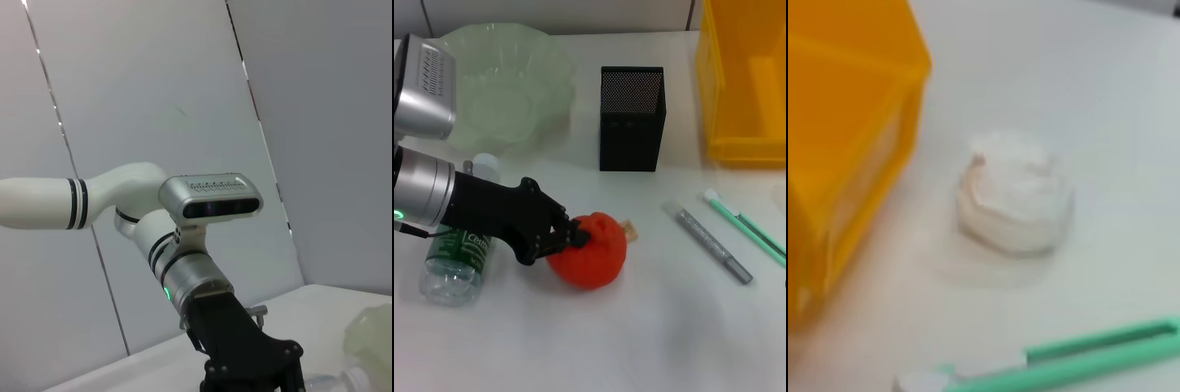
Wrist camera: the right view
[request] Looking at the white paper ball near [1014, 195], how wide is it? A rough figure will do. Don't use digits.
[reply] five centimetres
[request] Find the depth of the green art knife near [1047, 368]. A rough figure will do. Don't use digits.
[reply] thirty-eight centimetres
